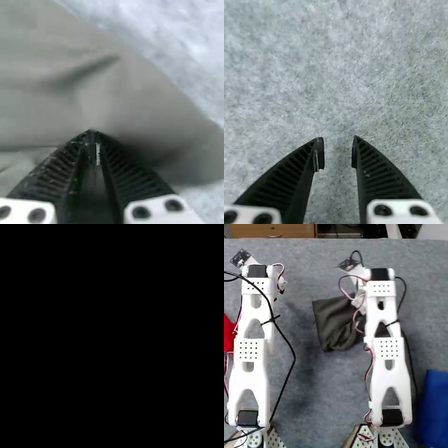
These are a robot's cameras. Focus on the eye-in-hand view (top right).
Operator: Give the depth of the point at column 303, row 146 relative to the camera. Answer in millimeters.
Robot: Its depth is about 119 millimeters.
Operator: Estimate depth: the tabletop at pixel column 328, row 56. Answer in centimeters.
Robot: It's about 14.1 centimeters away.
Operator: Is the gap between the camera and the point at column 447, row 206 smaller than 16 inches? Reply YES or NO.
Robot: YES.
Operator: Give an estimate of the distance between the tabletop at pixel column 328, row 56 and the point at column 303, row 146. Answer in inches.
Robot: Straight line: 2.4 inches.
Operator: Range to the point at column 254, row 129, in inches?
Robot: Estimated at 5.7 inches.
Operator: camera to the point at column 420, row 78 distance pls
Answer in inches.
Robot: It's about 6.3 inches away.
